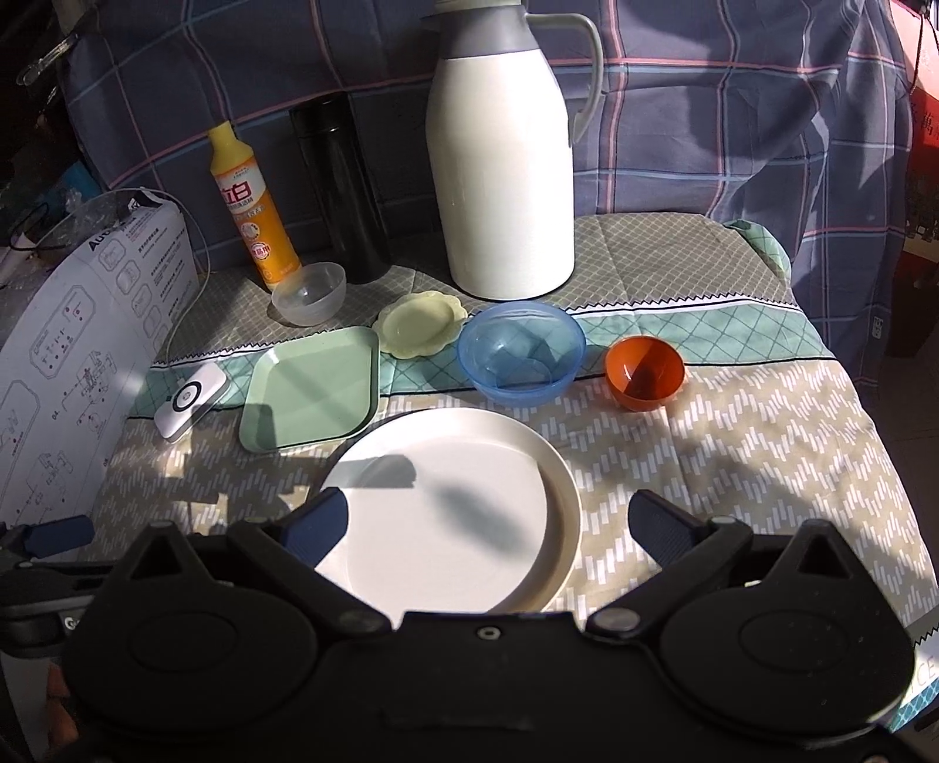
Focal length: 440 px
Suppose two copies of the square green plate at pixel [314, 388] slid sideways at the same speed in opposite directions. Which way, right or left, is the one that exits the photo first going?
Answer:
Left.
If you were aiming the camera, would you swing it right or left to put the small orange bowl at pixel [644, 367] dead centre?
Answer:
Right.
